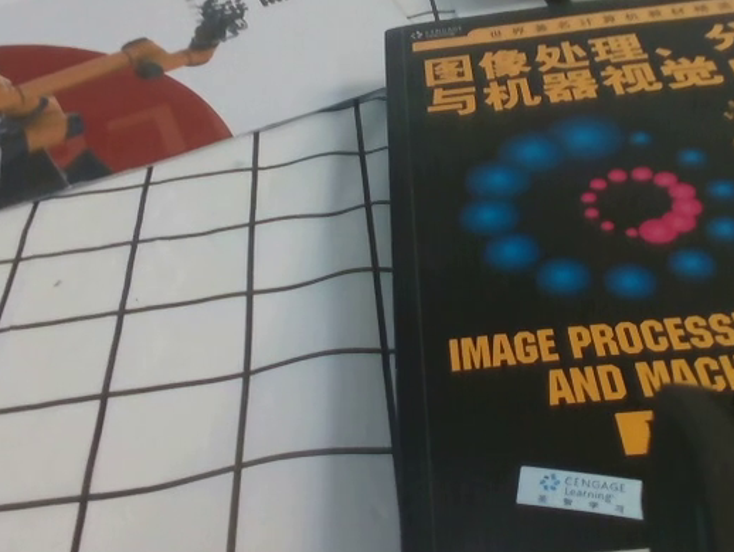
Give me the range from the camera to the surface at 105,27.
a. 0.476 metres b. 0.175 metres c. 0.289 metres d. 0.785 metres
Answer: a. 0.476 metres
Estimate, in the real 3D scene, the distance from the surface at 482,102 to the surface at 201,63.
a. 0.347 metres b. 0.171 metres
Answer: b. 0.171 metres
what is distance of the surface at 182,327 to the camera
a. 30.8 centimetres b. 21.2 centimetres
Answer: a. 30.8 centimetres
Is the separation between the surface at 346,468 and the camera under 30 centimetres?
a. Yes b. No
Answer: a. Yes
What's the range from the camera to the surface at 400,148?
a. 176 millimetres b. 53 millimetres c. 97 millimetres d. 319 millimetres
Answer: d. 319 millimetres
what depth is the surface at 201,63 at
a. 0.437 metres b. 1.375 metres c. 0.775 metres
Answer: a. 0.437 metres
